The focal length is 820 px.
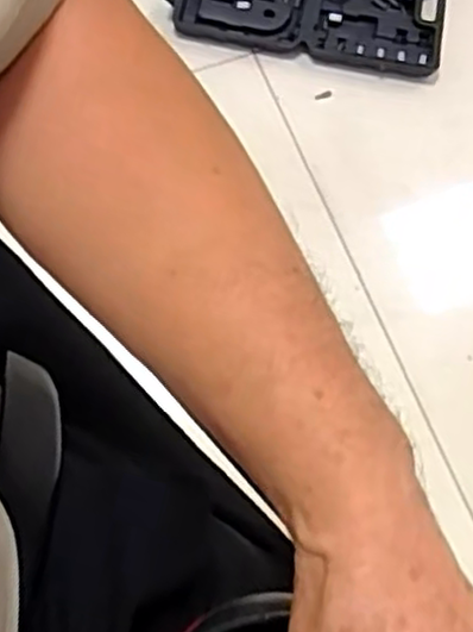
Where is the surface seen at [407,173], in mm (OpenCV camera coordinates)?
(229, -193, 1095)

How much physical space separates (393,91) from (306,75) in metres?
0.125

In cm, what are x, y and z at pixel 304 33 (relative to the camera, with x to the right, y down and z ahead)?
(9.7, -39.8, 112.3)

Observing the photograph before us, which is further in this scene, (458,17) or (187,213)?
(458,17)

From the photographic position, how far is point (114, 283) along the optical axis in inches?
11.24

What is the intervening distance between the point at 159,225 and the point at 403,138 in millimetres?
893

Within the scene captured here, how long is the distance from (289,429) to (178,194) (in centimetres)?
8.8

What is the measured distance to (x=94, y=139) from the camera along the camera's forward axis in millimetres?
278

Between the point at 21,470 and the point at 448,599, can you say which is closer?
the point at 448,599

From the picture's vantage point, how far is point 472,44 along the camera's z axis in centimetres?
116.3

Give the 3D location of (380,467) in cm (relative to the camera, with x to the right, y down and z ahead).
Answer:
(4.8, 5.0, 28.0)

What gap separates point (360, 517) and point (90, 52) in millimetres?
181

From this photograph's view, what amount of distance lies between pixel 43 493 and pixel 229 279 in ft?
0.581

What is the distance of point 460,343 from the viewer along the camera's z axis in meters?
1.024

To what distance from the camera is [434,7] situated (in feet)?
3.738

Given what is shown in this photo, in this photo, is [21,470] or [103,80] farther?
[21,470]

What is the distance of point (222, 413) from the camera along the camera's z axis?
289mm

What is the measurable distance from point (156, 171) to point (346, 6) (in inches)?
38.01

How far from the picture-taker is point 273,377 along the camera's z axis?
27.9cm

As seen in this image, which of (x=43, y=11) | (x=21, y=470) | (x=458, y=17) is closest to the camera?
(x=43, y=11)

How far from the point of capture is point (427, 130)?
1112mm

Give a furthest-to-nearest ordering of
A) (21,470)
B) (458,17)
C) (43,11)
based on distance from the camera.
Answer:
(458,17) → (21,470) → (43,11)

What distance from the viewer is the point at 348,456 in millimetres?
277
